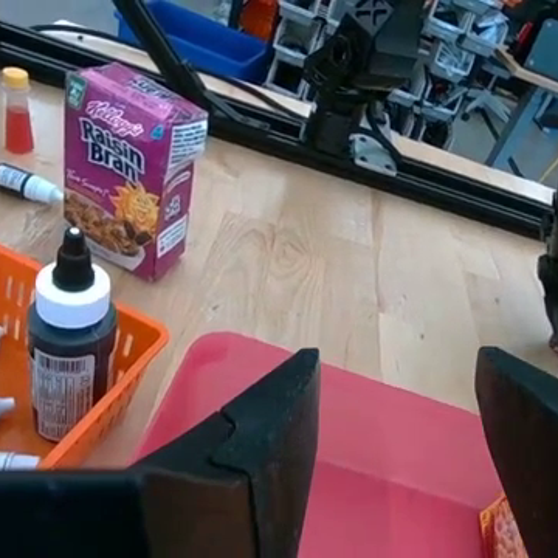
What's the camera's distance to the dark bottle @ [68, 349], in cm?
20.4 centimeters
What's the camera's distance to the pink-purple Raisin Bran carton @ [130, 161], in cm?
29.3 centimeters
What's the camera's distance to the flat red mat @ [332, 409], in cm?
27.1 centimeters
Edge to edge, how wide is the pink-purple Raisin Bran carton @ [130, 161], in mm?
83 millimeters
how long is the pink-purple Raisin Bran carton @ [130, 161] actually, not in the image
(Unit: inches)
5.2 inches
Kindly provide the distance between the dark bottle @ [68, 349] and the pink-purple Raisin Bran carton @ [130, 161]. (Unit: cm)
13.3 centimeters
